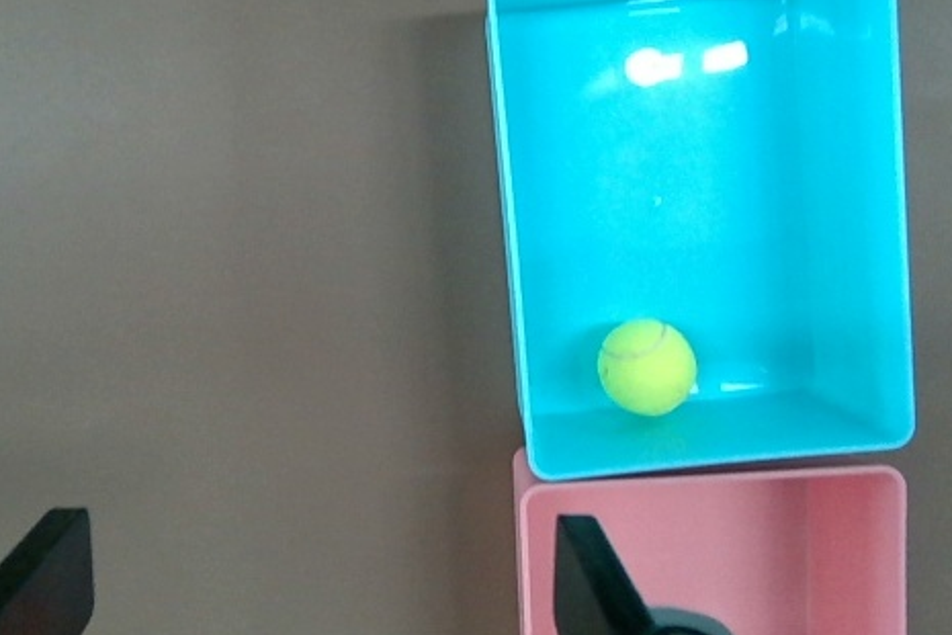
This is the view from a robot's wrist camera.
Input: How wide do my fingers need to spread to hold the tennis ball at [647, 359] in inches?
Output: The tennis ball at [647, 359] measures 2.6 inches across.
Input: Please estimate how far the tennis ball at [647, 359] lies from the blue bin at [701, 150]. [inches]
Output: The distance of the tennis ball at [647, 359] from the blue bin at [701, 150] is about 6.3 inches.
